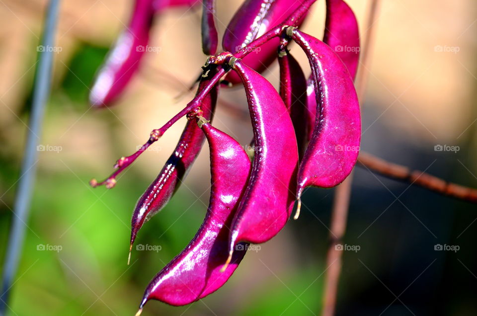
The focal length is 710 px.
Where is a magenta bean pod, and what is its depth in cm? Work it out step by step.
Pixel: (266, 164)
Opposite edges: (264, 241), (267, 82)
Span in the image = sqrt((267 - 264)^2 + (241 - 82)^2) = 159 px
Real span: about 6.6 cm
Depth = focal length * real span / span in the image = 710 * 6.6 / 159 = 29.5 cm
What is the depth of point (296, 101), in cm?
33.4
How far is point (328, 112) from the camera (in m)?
0.302
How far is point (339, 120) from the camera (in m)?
0.301
